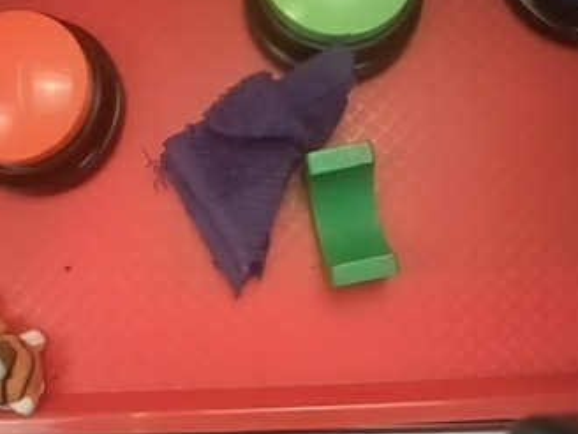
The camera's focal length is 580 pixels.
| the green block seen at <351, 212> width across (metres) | 0.030 |
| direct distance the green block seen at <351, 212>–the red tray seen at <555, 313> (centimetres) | 11.4 |
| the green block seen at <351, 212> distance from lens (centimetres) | 27.2 |
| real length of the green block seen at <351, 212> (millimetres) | 61 |
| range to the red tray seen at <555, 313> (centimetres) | 28.4 |
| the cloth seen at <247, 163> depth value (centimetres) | 26.7 |
